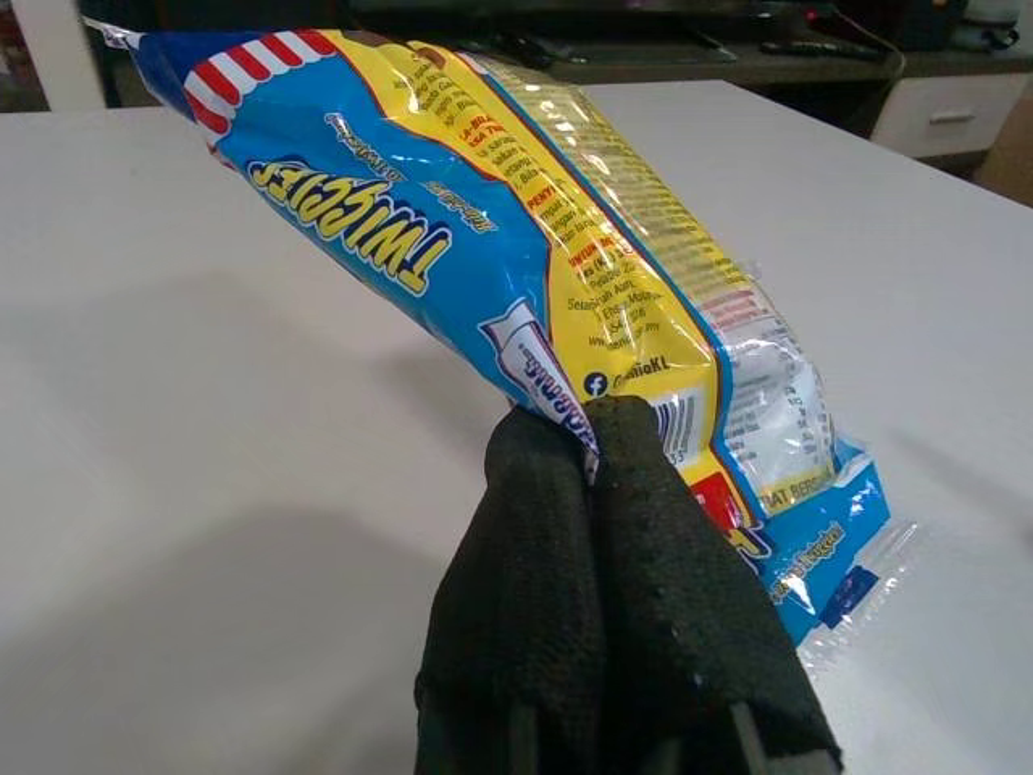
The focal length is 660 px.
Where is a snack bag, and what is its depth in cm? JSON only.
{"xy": [464, 181], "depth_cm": 10.3}
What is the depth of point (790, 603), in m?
0.113
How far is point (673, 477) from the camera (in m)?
0.076
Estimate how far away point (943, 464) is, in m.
0.239
